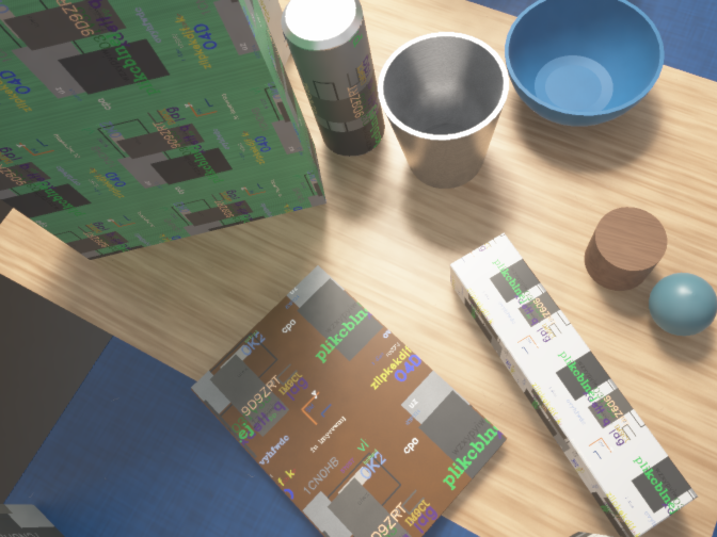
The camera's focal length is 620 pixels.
deeper of the surface at x=94, y=195 and the bowl @ x=583, y=59: the bowl @ x=583, y=59
the cylinder @ x=624, y=248 depth value: 40.6 centimetres
the box @ x=570, y=390 distance to camera: 37.9 centimetres
the ball @ x=683, y=304 observed depth: 38.7 centimetres
depth at the surface at x=306, y=440: 42.1 centimetres
